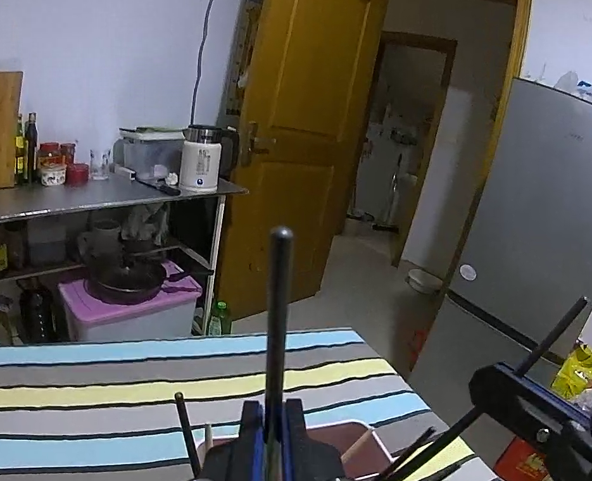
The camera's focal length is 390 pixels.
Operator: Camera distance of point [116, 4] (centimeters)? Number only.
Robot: 124.1
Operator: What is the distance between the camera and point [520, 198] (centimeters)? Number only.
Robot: 105.4
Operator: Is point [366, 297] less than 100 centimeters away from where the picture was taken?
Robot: Nope.
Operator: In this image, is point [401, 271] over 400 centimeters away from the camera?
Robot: Nope.
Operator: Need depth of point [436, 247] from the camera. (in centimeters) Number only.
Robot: 302.3
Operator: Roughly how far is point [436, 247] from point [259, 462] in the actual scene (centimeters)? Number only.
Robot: 315.5
